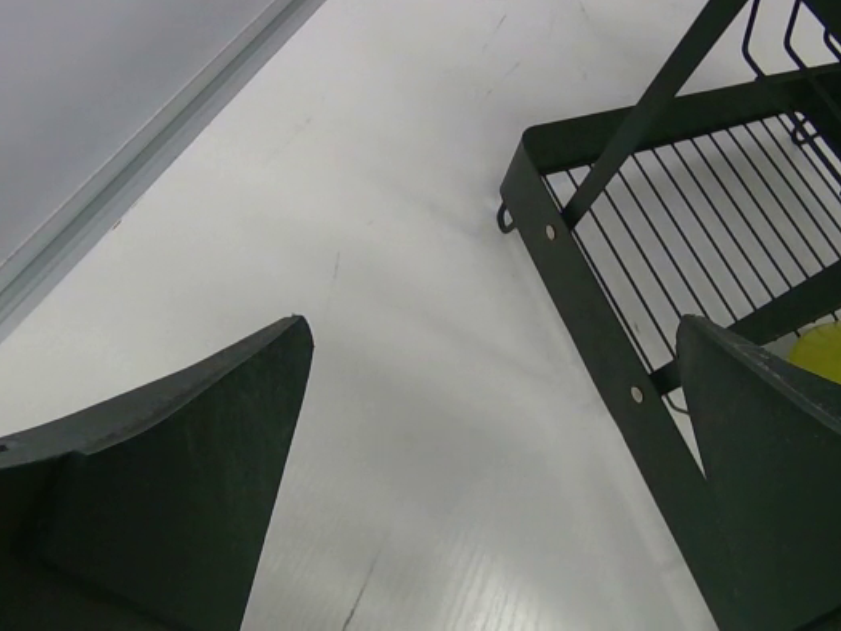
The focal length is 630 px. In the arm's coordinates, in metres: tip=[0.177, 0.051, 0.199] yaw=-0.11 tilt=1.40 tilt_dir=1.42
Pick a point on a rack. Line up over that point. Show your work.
Rack: at (575, 249)
Going straight down, the gripper lands at: (412, 477)
Offset right in the picture ≈ 0.070 m
Offset up in the picture ≈ 0.103 m
Picture right, in the arm's axes = (cos(yaw), sin(yaw)) = (cos(-0.11), sin(-0.11)) = (0.994, -0.110)
Picture up, in the arm's axes = (-sin(yaw), cos(yaw)) = (0.110, 0.994)
Move = offset right × picture right + offset up × picture up = 0.070 × (0.994, -0.110) + 0.103 × (0.110, 0.994) = (0.081, 0.095) m
New position = tip + move = (0.177, 0.051) + (0.081, 0.095) = (0.258, 0.146) m
Distance to move = √(0.081² + 0.095²) = 0.125 m
Already lined up (within 0.02 m)? 0.125 ≥ 0.02, so no
